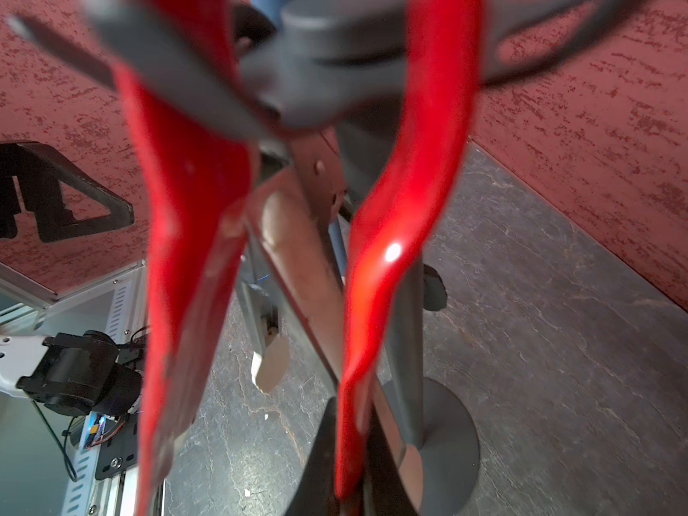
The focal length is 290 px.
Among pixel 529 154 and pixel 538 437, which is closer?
pixel 538 437

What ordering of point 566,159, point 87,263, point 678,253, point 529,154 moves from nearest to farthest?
1. point 678,253
2. point 566,159
3. point 529,154
4. point 87,263

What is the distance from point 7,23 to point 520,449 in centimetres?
81.2

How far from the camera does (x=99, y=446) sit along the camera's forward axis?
0.441 m

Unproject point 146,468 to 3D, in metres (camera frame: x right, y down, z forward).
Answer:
(-0.057, 0.057, 0.085)

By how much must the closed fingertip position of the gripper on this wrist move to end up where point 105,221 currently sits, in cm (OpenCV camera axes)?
(-17.6, -7.4, 11.6)

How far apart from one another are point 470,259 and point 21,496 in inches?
29.75

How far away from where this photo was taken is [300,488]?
6.5 centimetres

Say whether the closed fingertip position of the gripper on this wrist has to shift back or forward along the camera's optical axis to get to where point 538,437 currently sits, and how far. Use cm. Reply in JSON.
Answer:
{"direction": "forward", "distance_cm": 23.6}

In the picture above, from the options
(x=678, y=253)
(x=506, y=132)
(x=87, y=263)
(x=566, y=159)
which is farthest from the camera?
(x=87, y=263)

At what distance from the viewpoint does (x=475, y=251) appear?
19.24 inches

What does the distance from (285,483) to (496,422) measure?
266 millimetres

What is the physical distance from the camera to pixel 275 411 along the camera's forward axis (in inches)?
16.37

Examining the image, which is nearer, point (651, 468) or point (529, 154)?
point (651, 468)

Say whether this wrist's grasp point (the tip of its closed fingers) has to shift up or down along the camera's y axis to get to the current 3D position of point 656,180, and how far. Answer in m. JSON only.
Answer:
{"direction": "up", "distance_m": 0.139}

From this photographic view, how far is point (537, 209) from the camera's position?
508 mm

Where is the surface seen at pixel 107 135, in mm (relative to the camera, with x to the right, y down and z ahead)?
(-406, -196, 495)

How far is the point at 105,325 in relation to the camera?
0.593 m

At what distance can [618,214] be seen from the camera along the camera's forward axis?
1.373 ft

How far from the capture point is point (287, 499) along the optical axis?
35.5 centimetres

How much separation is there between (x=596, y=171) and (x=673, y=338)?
0.226 metres

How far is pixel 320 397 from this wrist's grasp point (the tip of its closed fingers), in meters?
0.346

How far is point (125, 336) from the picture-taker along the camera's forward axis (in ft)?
1.831

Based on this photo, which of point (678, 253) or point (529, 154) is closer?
point (678, 253)

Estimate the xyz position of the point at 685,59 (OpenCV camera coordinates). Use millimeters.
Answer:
(348, -188, 289)

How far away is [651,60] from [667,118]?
6.2cm

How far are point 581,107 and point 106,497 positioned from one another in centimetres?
82.8
